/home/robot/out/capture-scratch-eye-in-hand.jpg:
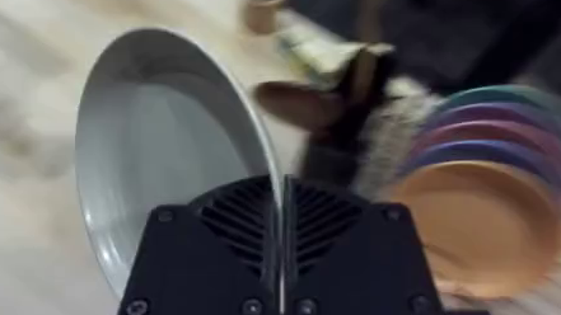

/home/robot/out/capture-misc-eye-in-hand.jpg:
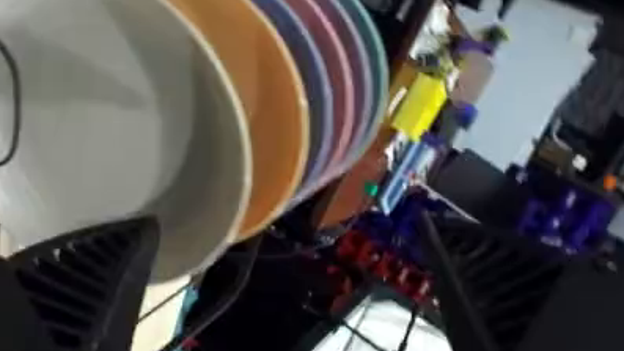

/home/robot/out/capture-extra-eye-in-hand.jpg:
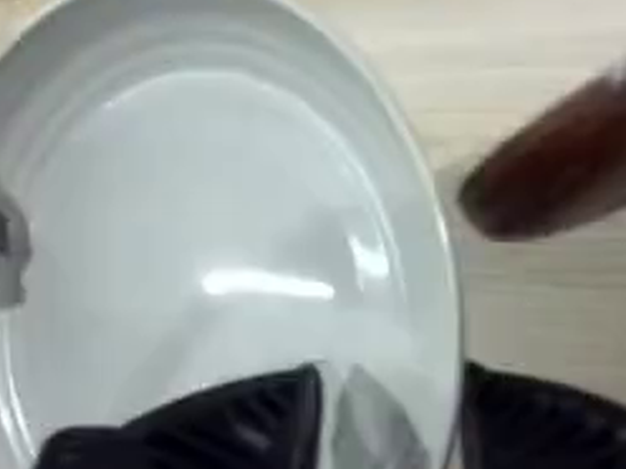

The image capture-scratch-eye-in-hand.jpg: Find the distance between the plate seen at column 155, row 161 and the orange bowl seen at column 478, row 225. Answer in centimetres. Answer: About 36.7 centimetres
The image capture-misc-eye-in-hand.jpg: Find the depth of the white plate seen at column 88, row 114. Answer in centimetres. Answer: About 30.5 centimetres
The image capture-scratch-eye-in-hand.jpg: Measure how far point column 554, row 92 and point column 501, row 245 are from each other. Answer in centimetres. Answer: About 215.1 centimetres
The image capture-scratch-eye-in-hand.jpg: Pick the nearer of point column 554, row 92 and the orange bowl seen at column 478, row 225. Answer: The orange bowl seen at column 478, row 225
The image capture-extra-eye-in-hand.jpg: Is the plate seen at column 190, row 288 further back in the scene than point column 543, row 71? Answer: No
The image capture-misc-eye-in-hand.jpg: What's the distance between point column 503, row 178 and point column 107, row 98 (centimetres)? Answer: About 361.2 centimetres
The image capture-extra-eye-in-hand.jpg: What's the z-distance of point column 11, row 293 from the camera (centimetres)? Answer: About 28.3 centimetres
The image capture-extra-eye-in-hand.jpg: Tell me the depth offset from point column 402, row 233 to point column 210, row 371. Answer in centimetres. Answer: About 4.1 centimetres
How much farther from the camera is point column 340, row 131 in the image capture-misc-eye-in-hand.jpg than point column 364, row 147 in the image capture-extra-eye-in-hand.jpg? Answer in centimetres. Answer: 13.7 centimetres
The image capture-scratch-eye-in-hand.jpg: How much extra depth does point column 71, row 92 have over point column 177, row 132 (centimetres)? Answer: About 33.0 centimetres
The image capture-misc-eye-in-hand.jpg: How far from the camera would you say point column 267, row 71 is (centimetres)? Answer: About 30.8 centimetres
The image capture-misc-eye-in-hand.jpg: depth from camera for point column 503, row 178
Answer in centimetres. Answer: About 366.6 centimetres
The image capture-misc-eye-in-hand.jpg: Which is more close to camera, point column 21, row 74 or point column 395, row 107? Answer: Point column 21, row 74
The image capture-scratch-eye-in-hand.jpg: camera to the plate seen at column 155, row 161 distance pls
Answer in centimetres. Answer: About 23.4 centimetres
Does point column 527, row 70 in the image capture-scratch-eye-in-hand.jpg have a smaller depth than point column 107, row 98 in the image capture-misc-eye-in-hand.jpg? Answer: No
